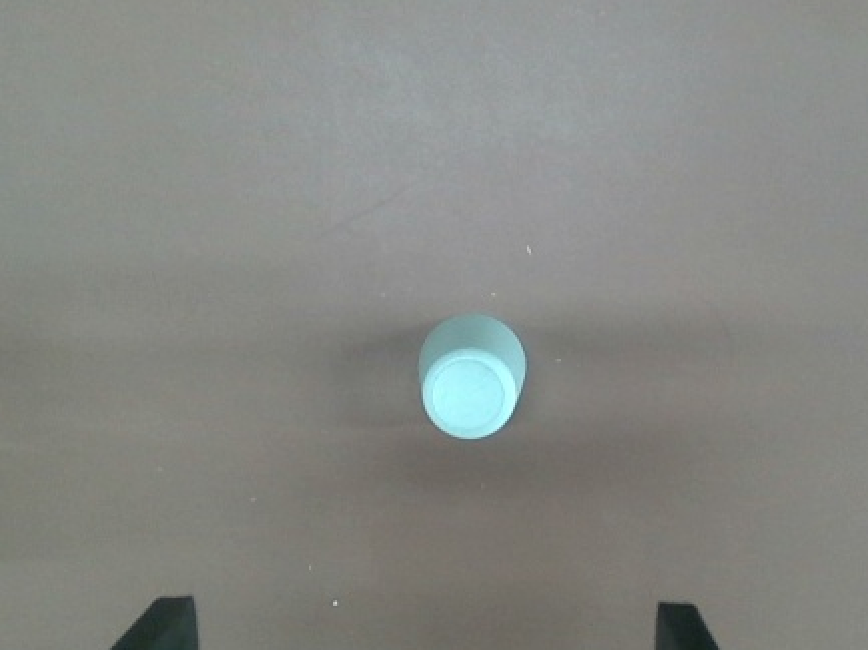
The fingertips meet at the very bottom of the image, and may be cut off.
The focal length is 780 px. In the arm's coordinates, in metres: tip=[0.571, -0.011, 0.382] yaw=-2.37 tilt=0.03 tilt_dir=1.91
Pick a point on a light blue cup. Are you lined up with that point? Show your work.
Light blue cup: at (474, 356)
Spot straight below the gripper: (469, 367)
Offset right in the picture ≈ 0.003 m
Offset up in the picture ≈ 0.006 m
Picture right, in the arm's axes = (cos(yaw), sin(yaw)) = (cos(-2.37), sin(-2.37)) = (-0.717, -0.697)
Picture up, in the arm's axes = (-sin(yaw), cos(yaw)) = (0.697, -0.717)
Move = offset right · picture right + offset up · picture up = 0.003 · (-0.717, -0.697) + 0.006 · (0.697, -0.717) = (0.002, -0.006) m
Goal = tip + move = (0.571, -0.011) + (0.002, -0.006) = (0.573, -0.017) m
Distance to move = √(0.002² + (-0.006)²) = 0.006 m
Lined up (within 0.02 m)? 0.006 < 0.02, so yes
